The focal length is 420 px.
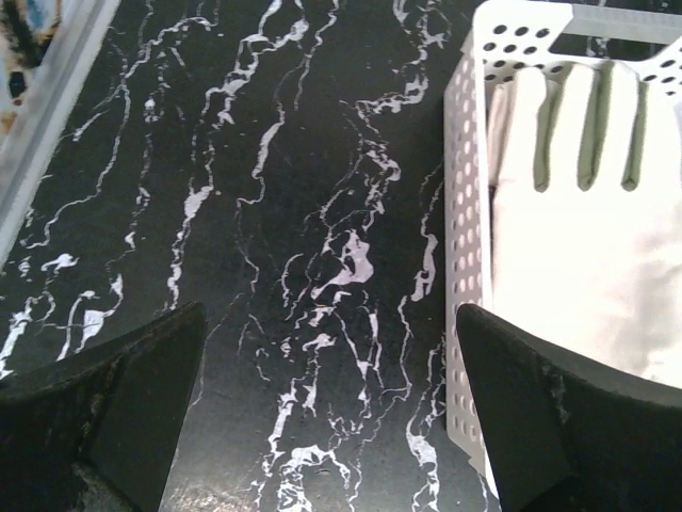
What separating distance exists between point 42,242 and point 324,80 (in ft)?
0.790

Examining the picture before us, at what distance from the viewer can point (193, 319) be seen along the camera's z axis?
136 mm

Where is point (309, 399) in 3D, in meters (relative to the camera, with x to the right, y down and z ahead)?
(-0.016, 0.097, 0.291)

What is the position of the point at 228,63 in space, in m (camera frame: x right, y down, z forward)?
(-0.082, -0.154, 0.326)

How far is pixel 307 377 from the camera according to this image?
293 millimetres

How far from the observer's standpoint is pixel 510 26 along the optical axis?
269 millimetres

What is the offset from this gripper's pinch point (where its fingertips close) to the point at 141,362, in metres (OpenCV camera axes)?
(-0.045, 0.006, -0.049)

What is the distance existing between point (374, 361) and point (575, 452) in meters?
0.226

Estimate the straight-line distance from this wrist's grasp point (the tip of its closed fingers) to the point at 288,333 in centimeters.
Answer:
15.5

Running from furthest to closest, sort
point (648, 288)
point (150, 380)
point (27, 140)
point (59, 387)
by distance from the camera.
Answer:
point (27, 140)
point (648, 288)
point (150, 380)
point (59, 387)

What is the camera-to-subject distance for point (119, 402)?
90mm

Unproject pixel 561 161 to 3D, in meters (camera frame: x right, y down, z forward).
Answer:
(0.159, -0.069, 0.289)

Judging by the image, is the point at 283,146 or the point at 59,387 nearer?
the point at 59,387

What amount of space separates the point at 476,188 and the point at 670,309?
0.149 m

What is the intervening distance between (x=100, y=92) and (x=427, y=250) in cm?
27.5

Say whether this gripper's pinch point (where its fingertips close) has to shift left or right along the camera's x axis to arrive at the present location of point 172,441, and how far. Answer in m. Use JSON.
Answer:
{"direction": "left", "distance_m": 0.046}

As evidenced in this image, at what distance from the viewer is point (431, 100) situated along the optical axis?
13.22 inches

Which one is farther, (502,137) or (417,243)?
(417,243)

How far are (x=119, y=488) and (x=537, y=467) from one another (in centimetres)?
9.2

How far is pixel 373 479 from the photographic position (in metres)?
0.286

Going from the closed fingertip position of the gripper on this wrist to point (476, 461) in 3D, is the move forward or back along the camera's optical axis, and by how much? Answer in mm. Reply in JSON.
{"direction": "forward", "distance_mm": 82}

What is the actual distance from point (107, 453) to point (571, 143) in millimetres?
319

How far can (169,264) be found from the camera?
0.297 m

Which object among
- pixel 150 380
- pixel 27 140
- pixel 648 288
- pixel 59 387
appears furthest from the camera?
pixel 27 140

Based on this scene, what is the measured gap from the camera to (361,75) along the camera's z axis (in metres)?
0.334

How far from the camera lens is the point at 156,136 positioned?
311 mm
